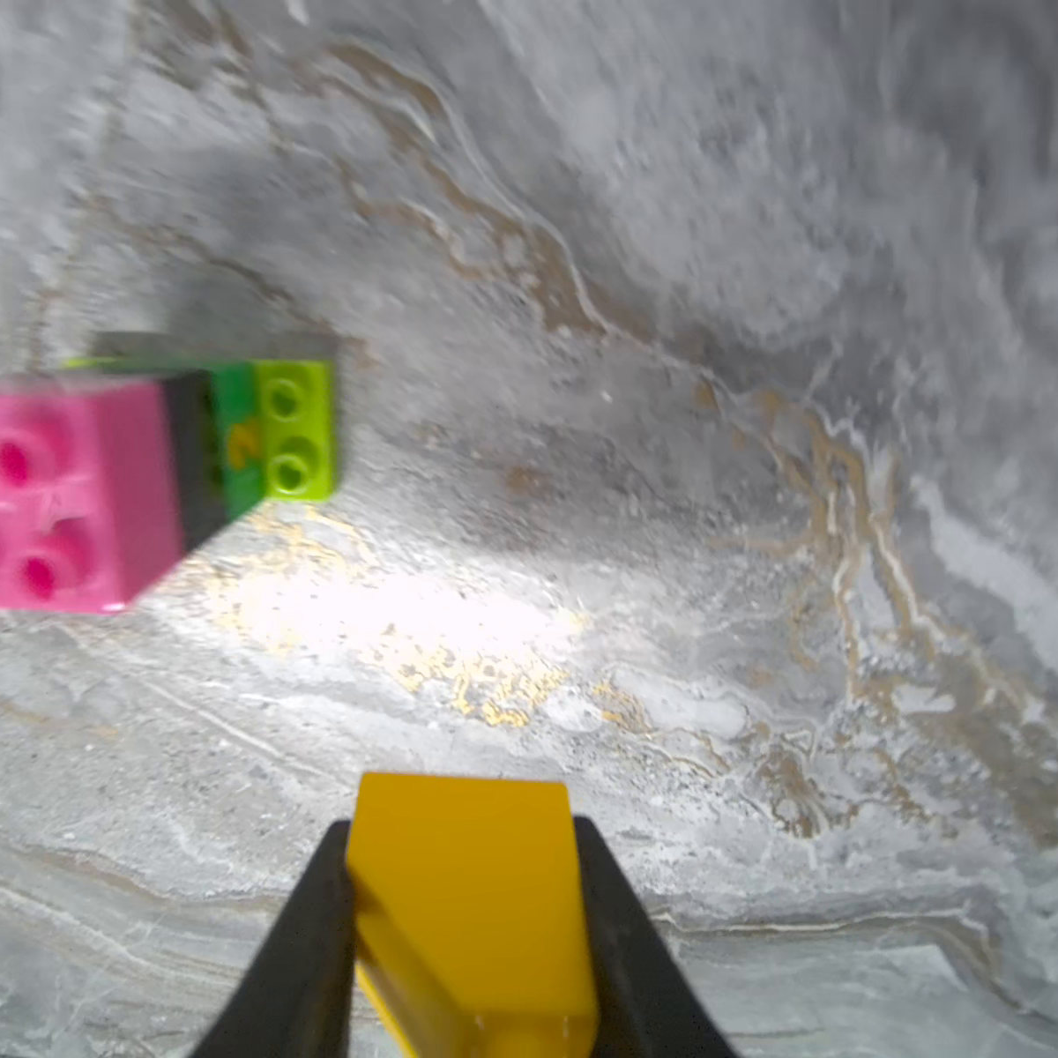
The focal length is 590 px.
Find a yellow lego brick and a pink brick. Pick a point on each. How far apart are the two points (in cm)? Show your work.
Yellow lego brick: pixel (459, 857), depth ≈ 8.2 cm
Pink brick: pixel (30, 468), depth ≈ 8.6 cm
Difference in the image plane ≈ 8.0 cm
Depth difference = 8.6 - 8.2 = 0.4 cm
Straight-line distance = √(difference in the image plane² + depth difference²) = √(8.0² + 0.4²) = 8.0 cm
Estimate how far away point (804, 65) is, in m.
0.120
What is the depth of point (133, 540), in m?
0.093
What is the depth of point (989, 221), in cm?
12.6
